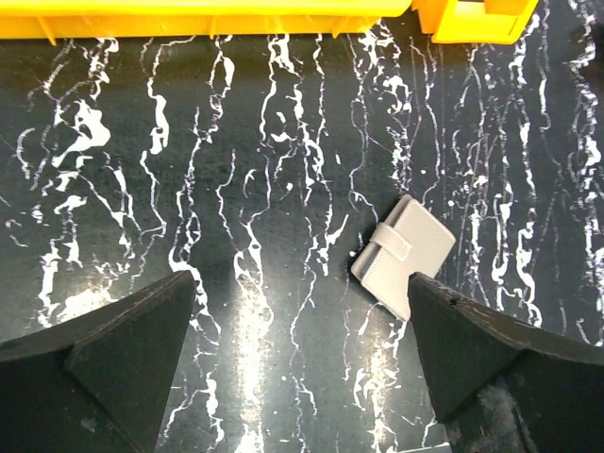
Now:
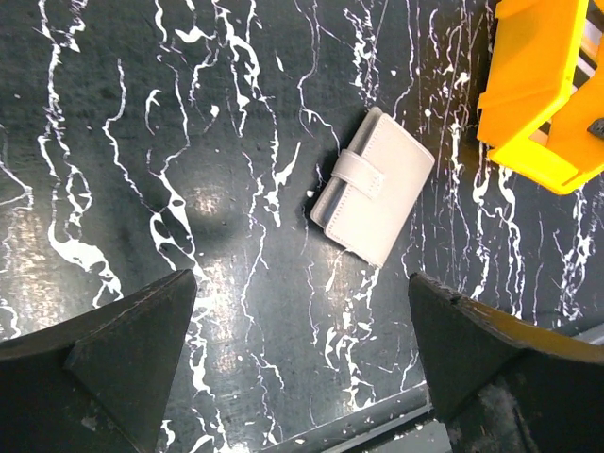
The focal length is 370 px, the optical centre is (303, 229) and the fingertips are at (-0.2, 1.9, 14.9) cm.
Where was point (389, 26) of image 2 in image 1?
[420, 139]
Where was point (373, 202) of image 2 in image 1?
[401, 265]
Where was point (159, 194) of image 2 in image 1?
[243, 239]
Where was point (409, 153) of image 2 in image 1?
[433, 231]
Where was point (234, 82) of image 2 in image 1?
[305, 169]
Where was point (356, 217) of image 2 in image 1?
[387, 275]
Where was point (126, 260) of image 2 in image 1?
[214, 281]
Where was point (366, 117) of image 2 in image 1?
[399, 201]
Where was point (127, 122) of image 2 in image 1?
[232, 188]
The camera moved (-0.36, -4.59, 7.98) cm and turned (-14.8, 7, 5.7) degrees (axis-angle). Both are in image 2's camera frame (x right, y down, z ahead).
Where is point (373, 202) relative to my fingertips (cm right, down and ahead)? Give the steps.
Same point in image 1: (401, 265)
Lens distortion: small
Corrected for the turn = (401, 265) rotated by (14.8, -7, -5.7) degrees = (353, 162)
Disparity in y = 162 − 202 = -40 px
Pixels from centre = 162 − 229 = -67 px
Depth = (focal length × move down − pixels from centre × move ahead) / disparity = (370 × (-4.59) − (-67) × 7.98) / (-40) = (-1698.3 − (-534.66)) / (-40) = -1163.64 / (-40) = 29.1 cm
Right of the camera = (x − centre x) × depth / focal length = (373 − 303) × 29.1 / 370 = 5.5 cm
Down from the camera = (y − centre y) × depth / focal length = (202 − 229) × 29.1 / 370 = -2.1 cm
From the fingertips = (right, down, depth) − fingertips = (5.5, -2.1, 29.1) − (-0.2, 1.9, 14.9) = (5.7, -4.0, 14.2) cm
Between the fingers? no
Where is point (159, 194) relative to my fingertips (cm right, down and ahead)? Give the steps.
Same point in image 1: (243, 239)
Lens distortion: small
Corrected for the turn = (243, 239) rotated by (14.8, -7, -5.7) degrees = (190, 149)
Disparity in y = 149 − 194 = -45 px
Pixels from centre = 149 − 229 = -80 px
Depth = (focal length × move down − pixels from centre × move ahead) / disparity = (370 × (-4.59) − (-80) × 7.98) / (-45) = (-1698.3 − (-638.4)) / (-45) = -1059.9 / (-45) = 23.6 cm
Right of the camera = (x − centre x) × depth / focal length = (159 − 303) × 23.6 / 370 = -9.2 cm
Down from the camera = (y − centre y) × depth / focal length = (194 − 229) × 23.6 / 370 = -2.2 cm
From the fingertips = (right, down, depth) − fingertips = (-9.2, -2.2, 23.6) − (-0.2, 1.9, 14.9) = (-9.0, -4.1, 8.7) cm
Between the fingers? no
